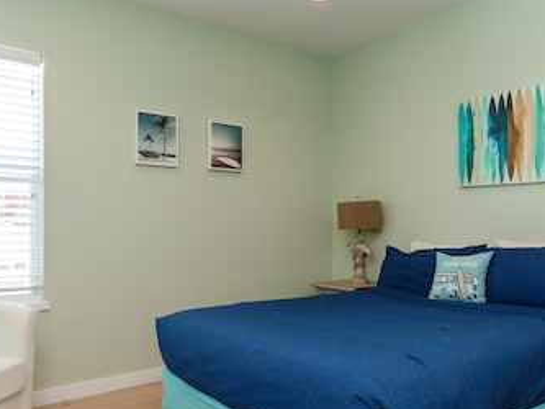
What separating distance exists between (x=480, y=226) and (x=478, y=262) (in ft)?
1.94

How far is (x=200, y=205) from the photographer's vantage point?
155 inches

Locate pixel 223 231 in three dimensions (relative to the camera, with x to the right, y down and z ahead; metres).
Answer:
(-0.38, 0.22, 4.04)

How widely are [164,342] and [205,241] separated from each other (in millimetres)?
1456

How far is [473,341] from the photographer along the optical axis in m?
1.87

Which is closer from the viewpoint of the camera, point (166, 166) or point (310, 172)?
point (166, 166)

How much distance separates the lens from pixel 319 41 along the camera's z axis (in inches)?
170

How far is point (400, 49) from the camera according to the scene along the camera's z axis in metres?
3.99

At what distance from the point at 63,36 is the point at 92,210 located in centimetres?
116

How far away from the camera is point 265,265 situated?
4264 millimetres

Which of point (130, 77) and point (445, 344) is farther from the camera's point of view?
point (130, 77)

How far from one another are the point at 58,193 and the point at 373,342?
237 cm

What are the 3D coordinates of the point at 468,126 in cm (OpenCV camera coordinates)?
(141, -56, 338)

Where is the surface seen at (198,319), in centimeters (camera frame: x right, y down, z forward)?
(-35, 56, 244)

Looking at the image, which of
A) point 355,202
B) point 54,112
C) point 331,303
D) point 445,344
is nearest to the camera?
point 445,344

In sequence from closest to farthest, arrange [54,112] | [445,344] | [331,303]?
[445,344] < [331,303] < [54,112]

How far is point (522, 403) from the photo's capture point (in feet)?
5.93

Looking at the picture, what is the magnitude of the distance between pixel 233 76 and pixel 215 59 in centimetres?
20

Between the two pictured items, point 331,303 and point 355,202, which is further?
point 355,202

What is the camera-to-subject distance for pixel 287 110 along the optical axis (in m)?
4.42

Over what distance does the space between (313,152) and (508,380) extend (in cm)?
309

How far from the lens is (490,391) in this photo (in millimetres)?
1673

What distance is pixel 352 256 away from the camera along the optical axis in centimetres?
435
